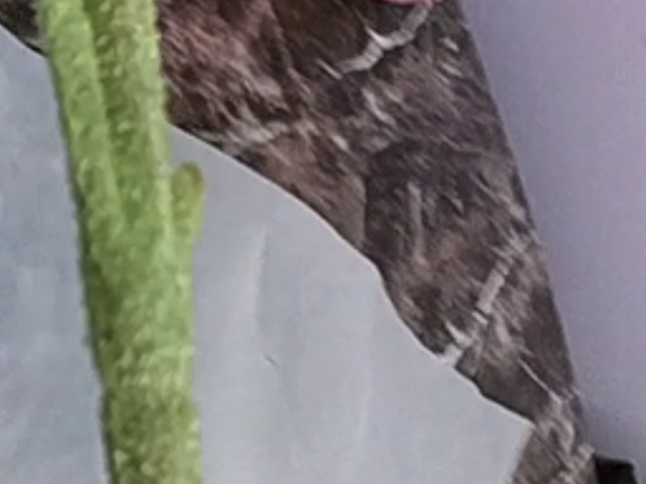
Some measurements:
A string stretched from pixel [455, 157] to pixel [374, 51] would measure 87 mm.
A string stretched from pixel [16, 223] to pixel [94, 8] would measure 212 mm.
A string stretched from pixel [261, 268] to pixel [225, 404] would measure 59 mm.
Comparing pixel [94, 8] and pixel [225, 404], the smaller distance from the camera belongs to pixel [94, 8].
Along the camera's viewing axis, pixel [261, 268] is 343 mm out.
